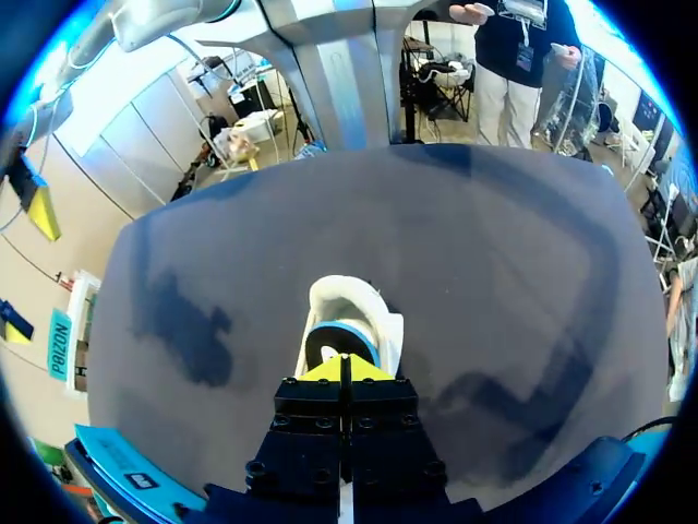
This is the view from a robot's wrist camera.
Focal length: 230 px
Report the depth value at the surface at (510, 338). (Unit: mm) Approximately 215mm.
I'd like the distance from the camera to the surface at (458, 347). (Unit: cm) I'd say 22.8cm.
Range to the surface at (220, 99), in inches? Roughly 69.8in from the viewpoint.
